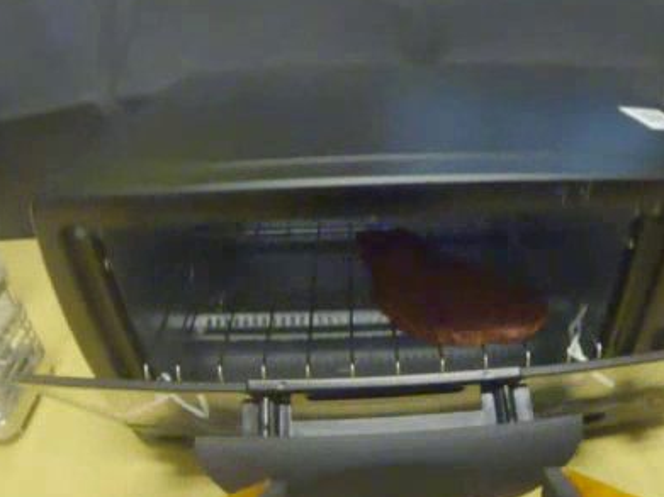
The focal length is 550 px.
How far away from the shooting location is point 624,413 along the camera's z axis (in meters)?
0.259

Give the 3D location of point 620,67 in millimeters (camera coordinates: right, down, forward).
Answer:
(330, -244, 534)

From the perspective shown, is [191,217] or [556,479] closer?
[556,479]

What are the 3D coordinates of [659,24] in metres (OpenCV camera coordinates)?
(0.375, -0.304, 0.501)

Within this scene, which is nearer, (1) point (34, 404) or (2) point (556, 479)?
(2) point (556, 479)

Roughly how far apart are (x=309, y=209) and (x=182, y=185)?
0.051 m

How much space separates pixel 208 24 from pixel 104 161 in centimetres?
33.6

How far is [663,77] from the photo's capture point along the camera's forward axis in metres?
0.538

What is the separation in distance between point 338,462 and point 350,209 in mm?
102

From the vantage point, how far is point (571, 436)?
139 mm

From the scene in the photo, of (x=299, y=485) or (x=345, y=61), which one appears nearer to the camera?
(x=299, y=485)

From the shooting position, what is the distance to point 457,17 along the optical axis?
0.508 meters

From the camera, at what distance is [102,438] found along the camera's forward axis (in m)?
0.303

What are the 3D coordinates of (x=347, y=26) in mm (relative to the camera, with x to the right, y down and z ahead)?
(10, -257, 512)

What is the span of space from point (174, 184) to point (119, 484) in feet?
0.667

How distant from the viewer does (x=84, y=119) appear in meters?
0.544

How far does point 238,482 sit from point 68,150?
53.7 cm

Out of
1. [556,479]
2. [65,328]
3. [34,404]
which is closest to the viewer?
[556,479]

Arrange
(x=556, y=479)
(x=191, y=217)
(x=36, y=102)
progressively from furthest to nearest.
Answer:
1. (x=36, y=102)
2. (x=191, y=217)
3. (x=556, y=479)

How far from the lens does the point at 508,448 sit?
0.451 ft

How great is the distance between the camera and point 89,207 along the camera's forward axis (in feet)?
0.677

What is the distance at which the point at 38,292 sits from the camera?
1.519 ft

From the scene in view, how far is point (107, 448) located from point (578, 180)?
30.8 cm
